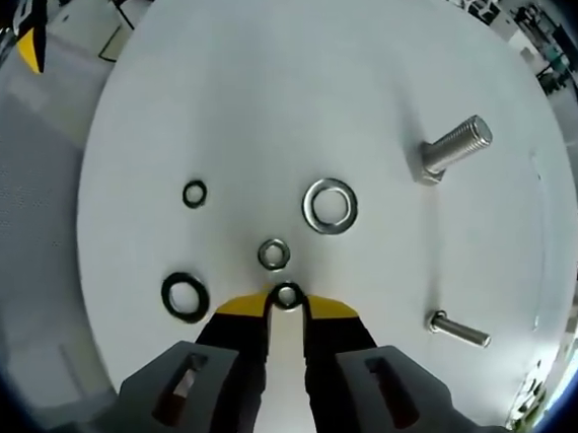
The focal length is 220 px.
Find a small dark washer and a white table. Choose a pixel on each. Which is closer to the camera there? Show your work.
Small dark washer: at (193, 194), depth ≈ 13.3 cm
White table: at (352, 47), depth ≈ 15.6 cm
Comparison: 13.3 < 15.6
Closer to the camera: small dark washer
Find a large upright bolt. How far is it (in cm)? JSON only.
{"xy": [450, 149], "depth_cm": 9.5}
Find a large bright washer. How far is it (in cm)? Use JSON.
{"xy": [332, 206], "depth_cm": 12.9}
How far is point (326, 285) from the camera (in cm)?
12.1
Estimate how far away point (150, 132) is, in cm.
14.3
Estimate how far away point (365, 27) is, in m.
0.164
